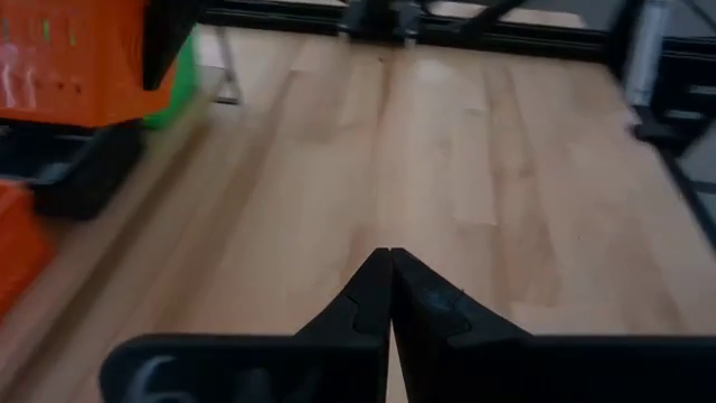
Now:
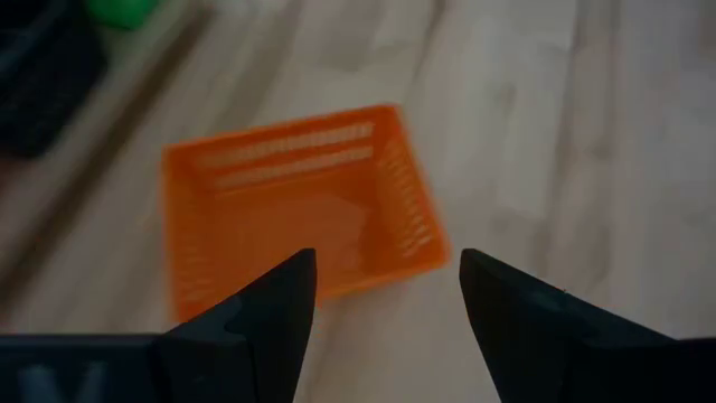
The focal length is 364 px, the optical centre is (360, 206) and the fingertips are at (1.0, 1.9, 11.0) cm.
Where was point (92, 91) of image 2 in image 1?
[132, 171]
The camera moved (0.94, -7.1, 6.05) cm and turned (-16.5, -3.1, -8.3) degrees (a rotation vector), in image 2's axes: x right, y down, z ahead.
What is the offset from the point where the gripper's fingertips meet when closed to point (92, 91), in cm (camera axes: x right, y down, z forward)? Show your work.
Match in image 1: (132, 171)
Lens distortion: small
With the camera's turn undone = (132, 171) rotated by (16.5, 3.1, 8.3) degrees = (156, 28)
Parallax in x = 156 - 92 = 64 px
Pixels from centre = 156 - 360 = -204 px
Depth = (focal length * move right - pixels from centre * move ahead) / parallax = (364 * 0.94 - (-204) * 6.05) / 64 = (342.16 - (-1234.2)) / 64 = 1576.36 / 64 = 24.6 cm
Right of the camera ~ -18.4 cm
Down from the camera ~ -7.9 cm
Offset = (right, down, depth) - fingertips = (-18.4, -7.9, 24.6) - (1.0, 1.9, 11.0) = (-19.4, -9.8, 13.6) cm
Between the fingers? no
